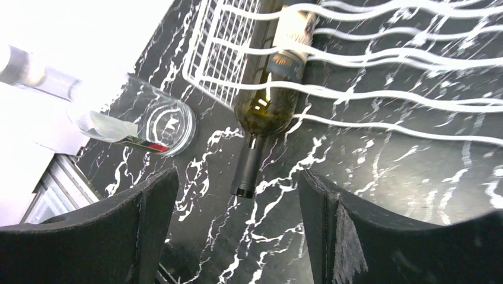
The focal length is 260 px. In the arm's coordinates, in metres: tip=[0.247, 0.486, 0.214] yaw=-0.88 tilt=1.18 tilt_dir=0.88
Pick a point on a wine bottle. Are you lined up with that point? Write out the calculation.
Wine bottle: pixel (270, 100)
Spot straight below the gripper: (308, 195)
Error right in the image ≈ -0.022 m
Error up in the image ≈ 0.104 m
Image right, in the arm's axes = (cos(yaw), sin(yaw)) = (cos(-0.88), sin(-0.88)) = (0.637, -0.771)
Image up, in the arm's axes = (-sin(yaw), cos(yaw)) = (0.771, 0.637)
Move = error right × image right + error up × image up = -0.022 × (0.637, -0.771) + 0.104 × (0.771, 0.637) = (0.066, 0.083) m
New position = tip + move = (0.247, 0.486) + (0.066, 0.083) = (0.313, 0.569) m
Distance to move = √(0.066² + 0.083²) = 0.106 m
Lined up (within 0.02 m)? 0.106 ≥ 0.02, so no
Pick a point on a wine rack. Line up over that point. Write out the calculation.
Wine rack: pixel (223, 56)
Spot straight below the gripper: (308, 195)
Error right in the image ≈ -0.088 m
Error up in the image ≈ 0.184 m
Image right, in the arm's axes = (cos(yaw), sin(yaw)) = (cos(-0.88), sin(-0.88)) = (0.637, -0.771)
Image up, in the arm's axes = (-sin(yaw), cos(yaw)) = (0.771, 0.637)
Move = error right × image right + error up × image up = -0.088 × (0.637, -0.771) + 0.184 × (0.771, 0.637) = (0.086, 0.185) m
New position = tip + move = (0.247, 0.486) + (0.086, 0.185) = (0.333, 0.671) m
Distance to move = √(0.086² + 0.185²) = 0.204 m
Lined up already (within 0.02 m)? 0.204 ≥ 0.02, so no
